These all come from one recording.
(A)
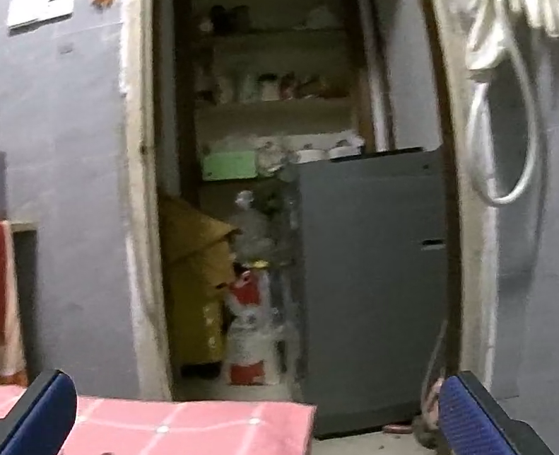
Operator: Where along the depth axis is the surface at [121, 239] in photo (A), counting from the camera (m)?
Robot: 0.84m
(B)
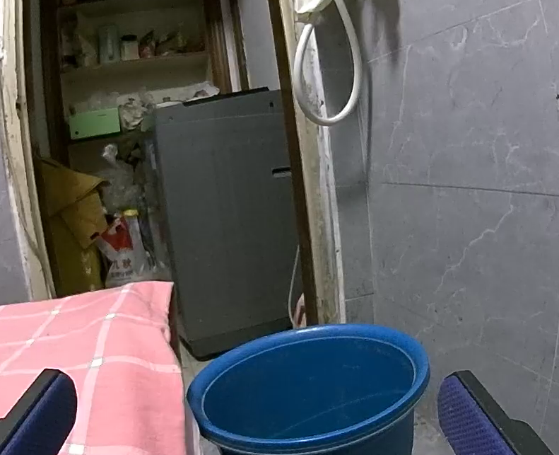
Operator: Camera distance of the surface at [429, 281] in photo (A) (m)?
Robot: 1.25m
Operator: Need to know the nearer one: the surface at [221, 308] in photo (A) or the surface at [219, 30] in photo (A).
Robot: the surface at [221, 308] in photo (A)
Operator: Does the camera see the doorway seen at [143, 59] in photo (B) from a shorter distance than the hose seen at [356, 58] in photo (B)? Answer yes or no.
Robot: no
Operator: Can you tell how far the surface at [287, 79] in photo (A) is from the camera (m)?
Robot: 2.14m
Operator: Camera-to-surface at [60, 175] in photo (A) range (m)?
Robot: 0.82m
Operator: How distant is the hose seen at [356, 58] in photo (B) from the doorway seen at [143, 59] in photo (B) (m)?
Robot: 1.53m
